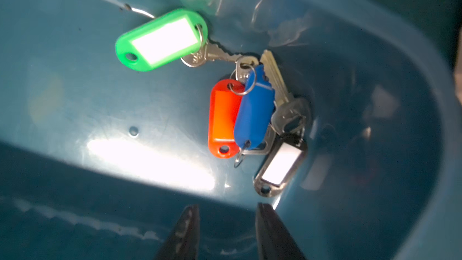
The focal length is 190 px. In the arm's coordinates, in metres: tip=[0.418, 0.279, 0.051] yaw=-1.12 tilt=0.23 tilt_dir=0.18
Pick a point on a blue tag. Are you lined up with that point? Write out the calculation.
Blue tag: at (255, 108)
Spot straight below the gripper: (227, 181)
Error right in the image ≈ 0.015 m
Error up in the image ≈ 0.051 m
Image right, in the arm's axes = (cos(yaw), sin(yaw)) = (cos(-1.12), sin(-1.12)) = (0.436, -0.900)
Image up, in the arm's axes = (-sin(yaw), cos(yaw)) = (0.900, 0.436)
Move = error right * image right + error up * image up = 0.015 * (0.436, -0.900) + 0.051 * (0.900, 0.436) = (0.052, 0.009) m
Goal = tip + move = (0.418, 0.279) + (0.052, 0.009) = (0.470, 0.288) m
Length of the move = sqrt(0.052^2 + 0.009^2) = 0.053 m
Lined up (within 0.02 m)? 0.053 >= 0.02, so no
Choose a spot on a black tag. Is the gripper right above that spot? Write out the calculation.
Black tag: at (280, 165)
Spot straight below the gripper: (227, 181)
Error right in the image ≈ 0.035 m
Error up in the image ≈ 0.014 m
Image right, in the arm's axes = (cos(yaw), sin(yaw)) = (cos(-1.12), sin(-1.12)) = (0.436, -0.900)
Image up, in the arm's axes = (-sin(yaw), cos(yaw)) = (0.900, 0.436)
Move = error right * image right + error up * image up = 0.035 * (0.436, -0.900) + 0.014 * (0.900, 0.436) = (0.028, -0.025) m
Goal = tip + move = (0.418, 0.279) + (0.028, -0.025) = (0.446, 0.254) m
Length of the move = sqrt(0.028^2 + (-0.025)^2) = 0.038 m
Lined up (within 0.02 m)? 0.038 >= 0.02, so no
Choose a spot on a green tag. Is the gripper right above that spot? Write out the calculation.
Green tag: at (160, 39)
Spot straight below the gripper: (227, 181)
Error right in the image ≈ -0.036 m
Error up in the image ≈ 0.085 m
Image right, in the arm's axes = (cos(yaw), sin(yaw)) = (cos(-1.12), sin(-1.12)) = (0.436, -0.900)
Image up, in the arm's axes = (-sin(yaw), cos(yaw)) = (0.900, 0.436)
Move = error right * image right + error up * image up = -0.036 * (0.436, -0.900) + 0.085 * (0.900, 0.436) = (0.061, 0.069) m
Goal = tip + move = (0.418, 0.279) + (0.061, 0.069) = (0.479, 0.348) m
Length of the move = sqrt(0.061^2 + 0.069^2) = 0.092 m
Lined up (within 0.02 m)? 0.092 >= 0.02, so no
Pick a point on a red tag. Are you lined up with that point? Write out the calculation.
Red tag: at (224, 117)
Spot straight below the gripper: (227, 181)
Error right in the image ≈ -0.003 m
Error up in the image ≈ 0.045 m
Image right, in the arm's axes = (cos(yaw), sin(yaw)) = (cos(-1.12), sin(-1.12)) = (0.436, -0.900)
Image up, in the arm's axes = (-sin(yaw), cos(yaw)) = (0.900, 0.436)
Move = error right * image right + error up * image up = -0.003 * (0.436, -0.900) + 0.045 * (0.900, 0.436) = (0.039, 0.022) m
Goal = tip + move = (0.418, 0.279) + (0.039, 0.022) = (0.457, 0.301) m
Length of the move = sqrt(0.039^2 + 0.022^2) = 0.045 m
Lined up (within 0.02 m)? 0.045 >= 0.02, so no
